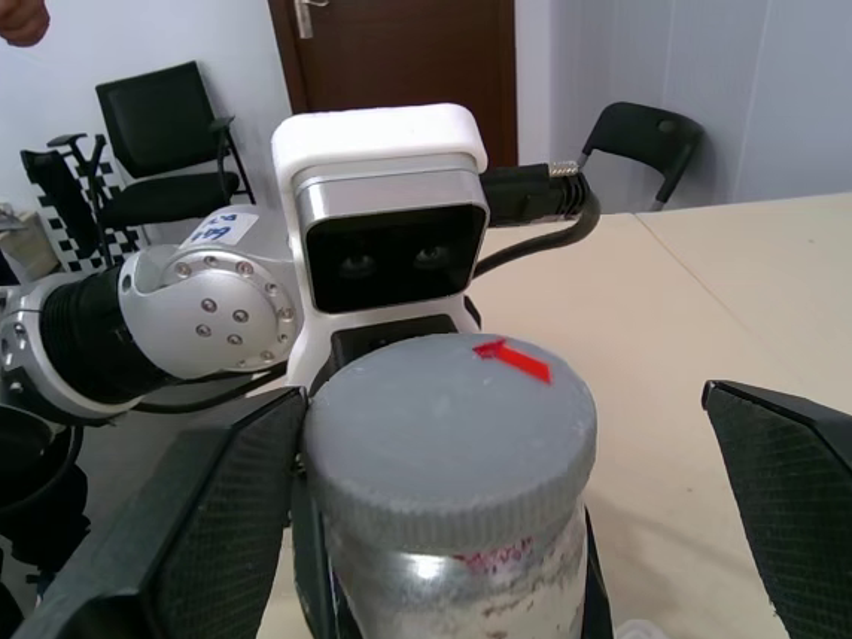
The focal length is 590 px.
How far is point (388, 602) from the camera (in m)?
0.090
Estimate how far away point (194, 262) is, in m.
0.220
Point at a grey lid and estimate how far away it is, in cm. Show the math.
Position in the image: (444, 450)
Endpoints: (306, 444), (595, 444)
Span in the image = 595 - 306 = 289 px
True span ≈ 4.5 cm
Depth = focal length * true span / span in the image = 590 * 4.5 / 289 = 9.2 cm
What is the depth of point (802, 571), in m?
0.075
